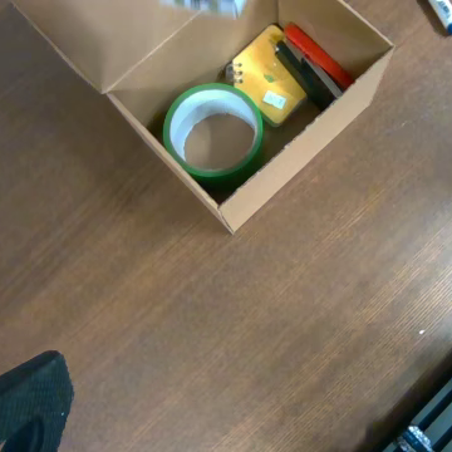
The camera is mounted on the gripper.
With y measured downward from the top of the image, whose center has the higher y number, the marker at (446,20) or the tape roll at (212,99)?
the tape roll
If the photo were cut along a vertical line running between the marker at (446,20) and the tape roll at (212,99), which piece would hold the tape roll at (212,99), the left or right one?
left
Does a push to the left in the image carry the tape roll at (212,99) toward or away from the marker at (446,20)?
away from
